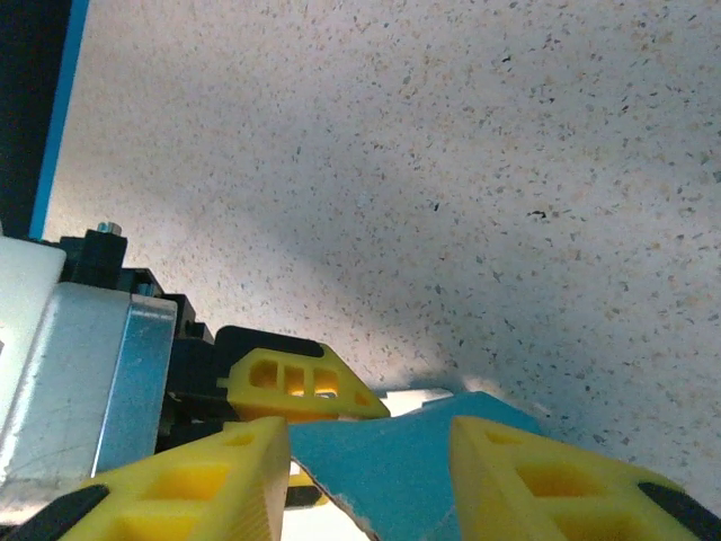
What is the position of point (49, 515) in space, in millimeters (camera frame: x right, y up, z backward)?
(-41, -31, -57)

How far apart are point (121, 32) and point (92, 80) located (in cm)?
7.0

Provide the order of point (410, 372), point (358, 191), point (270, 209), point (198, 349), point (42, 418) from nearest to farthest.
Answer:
point (42, 418), point (198, 349), point (410, 372), point (358, 191), point (270, 209)

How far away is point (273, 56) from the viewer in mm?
311

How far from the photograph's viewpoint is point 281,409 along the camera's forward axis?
0.149 meters

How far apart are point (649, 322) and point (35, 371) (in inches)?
7.84

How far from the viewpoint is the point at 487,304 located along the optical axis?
215 millimetres

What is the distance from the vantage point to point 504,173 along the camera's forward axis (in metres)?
0.212

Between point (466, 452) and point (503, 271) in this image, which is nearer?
point (466, 452)

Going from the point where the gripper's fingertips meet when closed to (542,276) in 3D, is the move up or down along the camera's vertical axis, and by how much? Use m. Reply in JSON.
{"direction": "up", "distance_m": 0.034}

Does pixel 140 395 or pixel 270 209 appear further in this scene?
pixel 270 209

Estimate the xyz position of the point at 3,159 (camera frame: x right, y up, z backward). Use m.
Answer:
(-0.459, 0.148, -0.560)

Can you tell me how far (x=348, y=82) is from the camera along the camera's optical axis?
0.270 metres

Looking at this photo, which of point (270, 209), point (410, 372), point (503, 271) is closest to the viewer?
point (503, 271)

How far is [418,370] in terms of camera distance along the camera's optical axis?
0.236 m

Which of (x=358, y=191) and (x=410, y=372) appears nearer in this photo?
(x=410, y=372)

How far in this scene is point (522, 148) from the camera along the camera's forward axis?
20.7cm

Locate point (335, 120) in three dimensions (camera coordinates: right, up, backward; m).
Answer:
(-0.017, 0.097, -0.275)

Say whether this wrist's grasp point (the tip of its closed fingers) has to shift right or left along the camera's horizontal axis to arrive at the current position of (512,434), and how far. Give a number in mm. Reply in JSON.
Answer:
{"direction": "right", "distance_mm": 26}

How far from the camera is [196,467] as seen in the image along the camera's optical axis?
0.231 ft

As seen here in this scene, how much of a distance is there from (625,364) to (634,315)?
0.82 inches

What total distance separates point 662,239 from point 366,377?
0.526 feet

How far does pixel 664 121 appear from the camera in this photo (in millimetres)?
175

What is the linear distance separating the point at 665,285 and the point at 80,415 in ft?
0.643

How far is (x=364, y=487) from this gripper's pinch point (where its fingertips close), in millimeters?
26

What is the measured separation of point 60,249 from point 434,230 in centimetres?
17.5

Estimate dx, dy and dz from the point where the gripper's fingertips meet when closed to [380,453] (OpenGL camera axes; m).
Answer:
(0.004, -0.016, -0.031)
